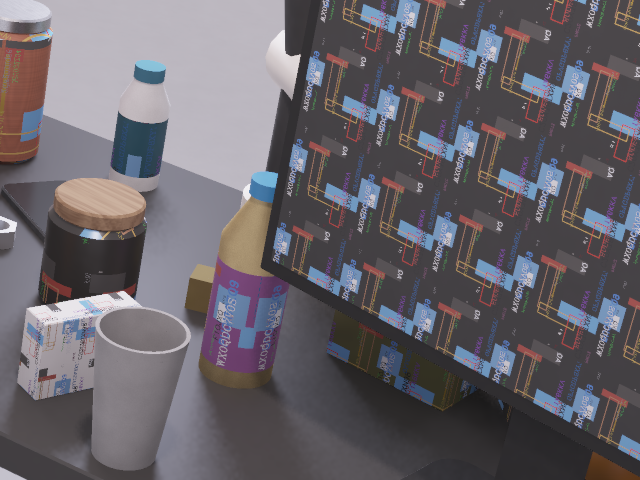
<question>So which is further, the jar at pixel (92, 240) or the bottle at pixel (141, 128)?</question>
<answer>the bottle</answer>
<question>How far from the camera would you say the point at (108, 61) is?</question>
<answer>about 4.32 m</answer>
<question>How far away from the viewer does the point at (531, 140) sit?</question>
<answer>about 1.12 m</answer>
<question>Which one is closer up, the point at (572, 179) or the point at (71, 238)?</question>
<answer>the point at (572, 179)</answer>
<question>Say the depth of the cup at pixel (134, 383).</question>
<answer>about 1.21 m</answer>
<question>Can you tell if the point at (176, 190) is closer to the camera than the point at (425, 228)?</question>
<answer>nope</answer>
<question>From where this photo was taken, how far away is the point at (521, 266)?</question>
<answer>about 1.15 m</answer>
